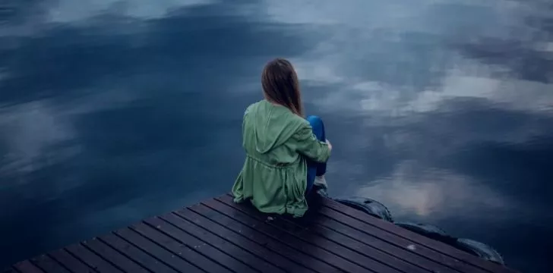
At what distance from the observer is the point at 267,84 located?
3740mm

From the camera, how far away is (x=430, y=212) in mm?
5855

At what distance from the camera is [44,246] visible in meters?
5.46

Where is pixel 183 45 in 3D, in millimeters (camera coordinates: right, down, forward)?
(-1393, -1359, 9672)

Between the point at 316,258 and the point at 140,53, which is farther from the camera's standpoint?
the point at 140,53

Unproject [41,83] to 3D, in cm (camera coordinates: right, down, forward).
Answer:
(-315, -72, 866)

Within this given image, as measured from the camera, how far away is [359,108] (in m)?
7.88

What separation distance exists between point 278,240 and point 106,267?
0.94 meters

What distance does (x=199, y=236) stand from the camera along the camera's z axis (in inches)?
147

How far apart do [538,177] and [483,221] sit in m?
1.01

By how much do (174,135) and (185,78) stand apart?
1.63 meters

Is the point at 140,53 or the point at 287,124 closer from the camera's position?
the point at 287,124

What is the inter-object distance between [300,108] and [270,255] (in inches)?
35.9

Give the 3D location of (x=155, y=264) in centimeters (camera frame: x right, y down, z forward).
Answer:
(-65, 68, 346)

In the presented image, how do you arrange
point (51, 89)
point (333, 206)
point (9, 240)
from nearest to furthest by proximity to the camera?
point (333, 206)
point (9, 240)
point (51, 89)

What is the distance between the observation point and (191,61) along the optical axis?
9.22 meters

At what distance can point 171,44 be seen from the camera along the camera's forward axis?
9.73m

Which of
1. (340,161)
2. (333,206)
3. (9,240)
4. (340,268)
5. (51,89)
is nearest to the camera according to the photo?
(340,268)

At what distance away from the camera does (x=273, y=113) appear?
3.79m

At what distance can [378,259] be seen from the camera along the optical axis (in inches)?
136

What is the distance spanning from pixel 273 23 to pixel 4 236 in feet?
20.0

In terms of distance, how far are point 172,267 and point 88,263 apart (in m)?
0.46

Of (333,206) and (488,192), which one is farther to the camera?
(488,192)
